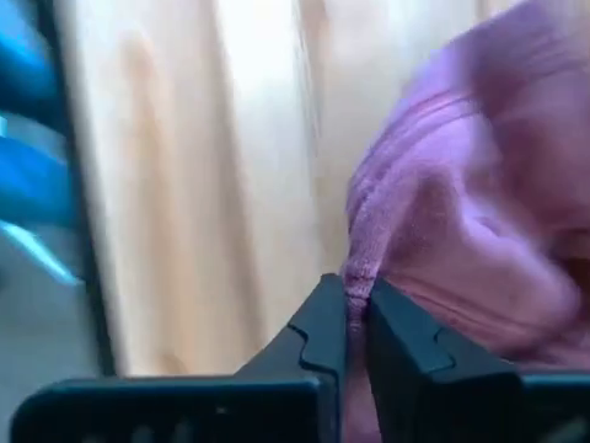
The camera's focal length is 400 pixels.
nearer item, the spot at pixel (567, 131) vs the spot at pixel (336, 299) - The spot at pixel (336, 299)
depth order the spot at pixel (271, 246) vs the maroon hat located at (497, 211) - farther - The spot at pixel (271, 246)
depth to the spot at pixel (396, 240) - 4.6 in
